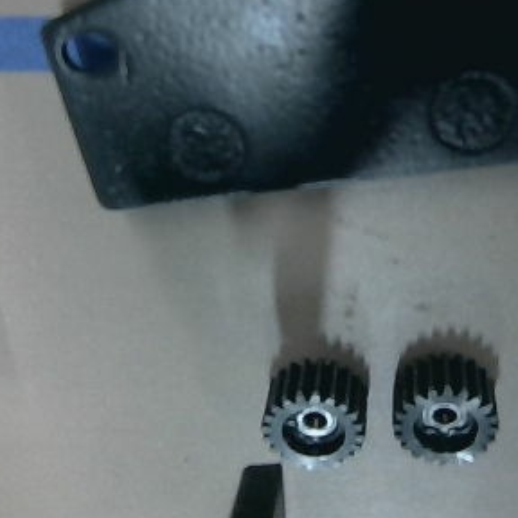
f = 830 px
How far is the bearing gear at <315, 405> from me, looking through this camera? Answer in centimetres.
16.8 centimetres
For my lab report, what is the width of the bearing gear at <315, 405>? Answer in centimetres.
2.0 centimetres
